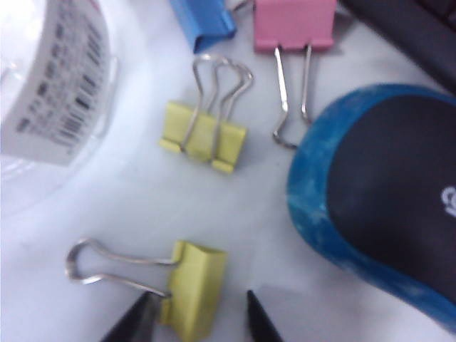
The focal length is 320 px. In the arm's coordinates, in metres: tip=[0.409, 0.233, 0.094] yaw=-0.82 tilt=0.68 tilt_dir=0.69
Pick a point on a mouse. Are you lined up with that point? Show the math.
Mouse: pixel (388, 193)
Where the gripper would land, going straight down: (201, 296)
Offset right in the picture ≈ 0.044 m
Offset up in the picture ≈ 0.029 m
Picture right, in the arm's axes = (cos(yaw), sin(yaw)) = (cos(-0.82), sin(-0.82)) = (0.682, -0.731)
Picture up, in the arm's axes = (-sin(yaw), cos(yaw)) = (0.731, 0.682)
Move = offset right × picture right + offset up × picture up = 0.044 × (0.682, -0.731) + 0.029 × (0.731, 0.682) = (0.051, -0.012) m
Target = tip + move = (0.409, 0.233) + (0.051, -0.012) = (0.460, 0.221) m
Distance to move = √(0.051² + (-0.012)²) = 0.052 m
Lined up (within 0.02 m)? 0.052 ≥ 0.02, so no
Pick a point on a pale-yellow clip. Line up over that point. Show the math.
Pale-yellow clip: pixel (193, 288)
Where the gripper would land, going straight down: (201, 296)
Offset right in the picture ≈ -0.003 m
Offset up in the picture ≈ 0.001 m
Picture right, in the arm's axes = (cos(yaw), sin(yaw)) = (cos(-0.82), sin(-0.82)) = (0.682, -0.731)
Picture up, in the arm's axes = (-sin(yaw), cos(yaw)) = (0.731, 0.682)
Move = offset right × picture right + offset up × picture up = -0.003 × (0.682, -0.731) + 0.001 × (0.731, 0.682) = (-0.001, 0.003) m
Target = tip + move = (0.409, 0.233) + (-0.001, 0.003) = (0.408, 0.236) m
Distance to move = √((-0.001)² + 0.003²) = 0.003 m
Lined up to begin with (within 0.02 m)? 0.003 < 0.02, so yes
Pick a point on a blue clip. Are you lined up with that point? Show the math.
Blue clip: pixel (207, 21)
Where the gripper would land, going straight down: (201, 296)
Offset right in the picture ≈ -0.001 m
Offset up in the picture ≈ 0.083 m
Picture right, in the arm's axes = (cos(yaw), sin(yaw)) = (cos(-0.82), sin(-0.82)) = (0.682, -0.731)
Picture up, in the arm's axes = (-sin(yaw), cos(yaw)) = (0.731, 0.682)
Move = offset right × picture right + offset up × picture up = -0.001 × (0.682, -0.731) + 0.083 × (0.731, 0.682) = (0.060, 0.057) m
Target = tip + move = (0.409, 0.233) + (0.060, 0.057) = (0.469, 0.290) m
Distance to move = √(0.060² + 0.057²) = 0.083 m
Lined up (within 0.02 m)? 0.083 ≥ 0.02, so no
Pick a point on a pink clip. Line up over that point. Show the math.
Pink clip: pixel (293, 24)
Where the gripper would land, going straight down: (201, 296)
Offset right in the picture ≈ 0.026 m
Offset up in the picture ≈ 0.084 m
Picture right, in the arm's axes = (cos(yaw), sin(yaw)) = (cos(-0.82), sin(-0.82)) = (0.682, -0.731)
Picture up, in the arm's axes = (-sin(yaw), cos(yaw)) = (0.731, 0.682)
Move = offset right × picture right + offset up × picture up = 0.026 × (0.682, -0.731) + 0.084 × (0.731, 0.682) = (0.079, 0.038) m
Target = tip + move = (0.409, 0.233) + (0.079, 0.038) = (0.488, 0.271) m
Distance to move = √(0.079² + 0.038²) = 0.088 m
Lined up to begin with (within 0.02 m)? 0.088 ≥ 0.02, so no
